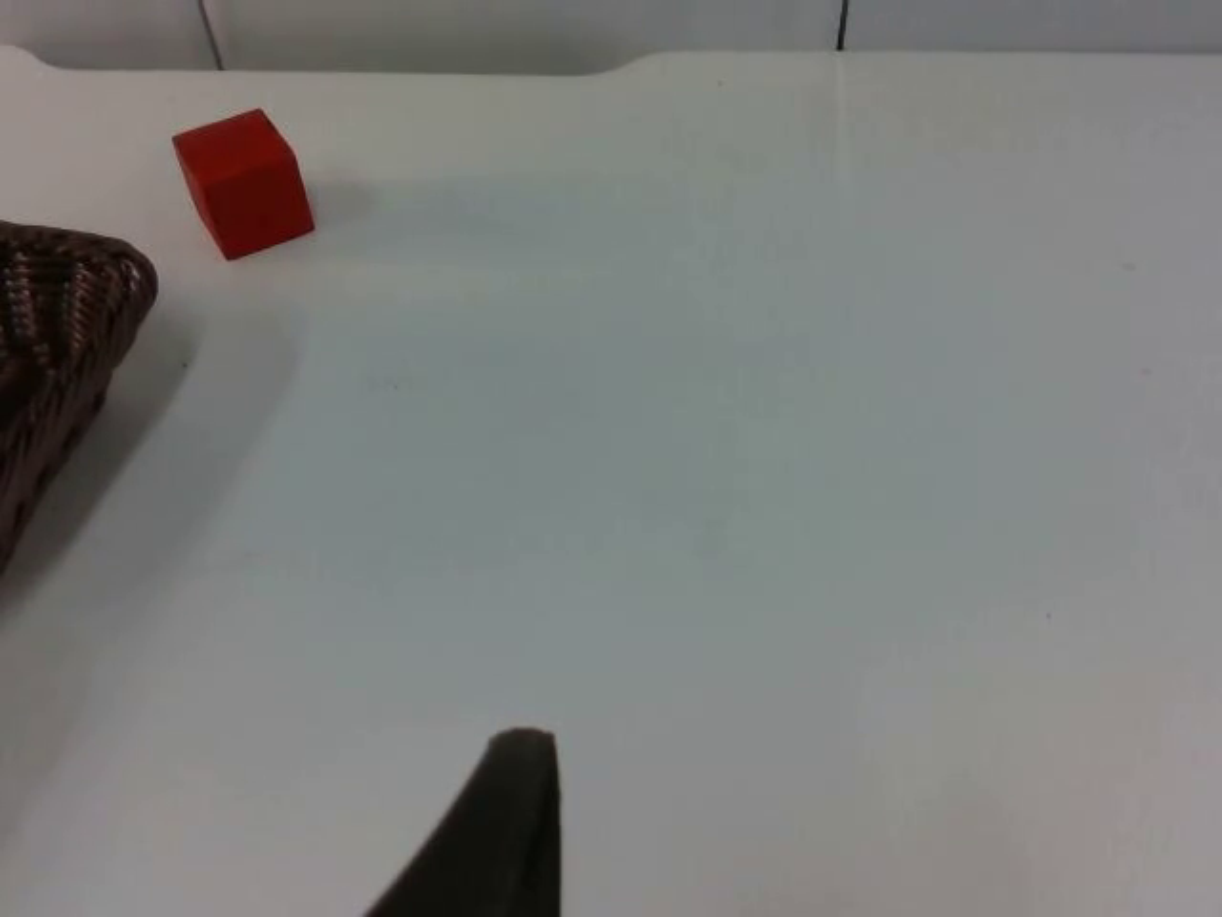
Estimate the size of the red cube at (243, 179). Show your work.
Physical span ~ 6.7 cm
Edge pixels: (224, 119), (266, 248)
Apparent span = sqrt((266 - 224)**2 + (248 - 119)**2) = 136 px
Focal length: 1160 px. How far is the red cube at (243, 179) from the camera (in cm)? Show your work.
Distance = focal length * physical span / apparent span = 1160 * 6.7 / 136 = 57.1 cm
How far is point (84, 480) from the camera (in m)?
0.513
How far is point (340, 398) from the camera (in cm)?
54.2
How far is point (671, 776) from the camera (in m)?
0.414
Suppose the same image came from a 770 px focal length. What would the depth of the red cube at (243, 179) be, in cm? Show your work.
Distance = focal length * physical span / apparent span = 770 * 6.7 / 136 = 37.9 cm
